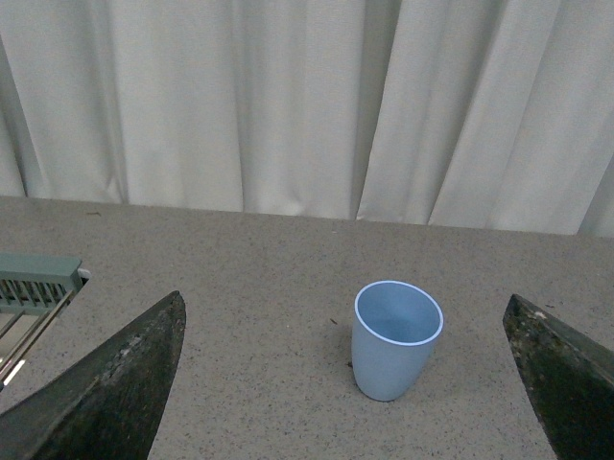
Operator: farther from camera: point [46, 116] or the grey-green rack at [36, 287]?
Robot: point [46, 116]
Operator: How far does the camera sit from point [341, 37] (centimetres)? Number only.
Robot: 50.7
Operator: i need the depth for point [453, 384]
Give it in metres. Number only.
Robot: 0.403
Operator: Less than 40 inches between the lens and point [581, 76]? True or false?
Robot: True.
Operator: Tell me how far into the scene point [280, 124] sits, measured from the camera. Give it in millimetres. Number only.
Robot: 583
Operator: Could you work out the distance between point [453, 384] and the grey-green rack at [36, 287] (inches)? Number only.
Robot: 20.1
